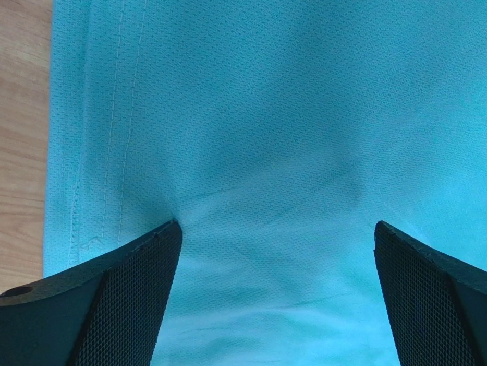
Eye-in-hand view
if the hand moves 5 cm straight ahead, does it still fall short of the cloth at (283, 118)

nope

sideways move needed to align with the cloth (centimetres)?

Best guess: 0.3 cm to the right.

